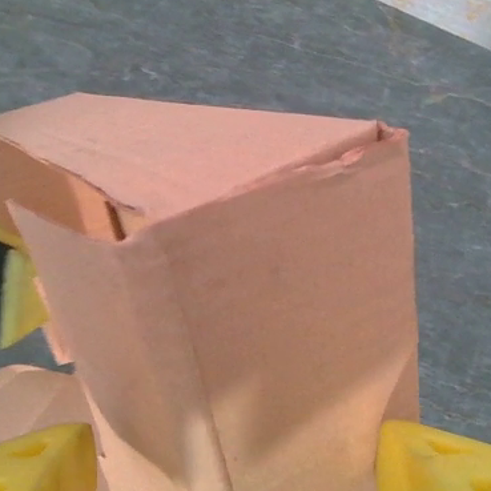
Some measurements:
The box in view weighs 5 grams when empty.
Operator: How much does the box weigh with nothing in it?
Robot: 5 grams
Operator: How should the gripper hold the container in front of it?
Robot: It should squeeze gently, since the thin walls could easily crease or crush.
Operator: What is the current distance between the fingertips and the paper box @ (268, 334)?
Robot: 3.1 cm
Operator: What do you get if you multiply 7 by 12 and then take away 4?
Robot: 80
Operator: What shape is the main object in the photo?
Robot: It is a boxy shape with flat sides, straight edges and some loose flaps.
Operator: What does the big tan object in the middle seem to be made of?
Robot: It seems to be made of thin brown cardboard.
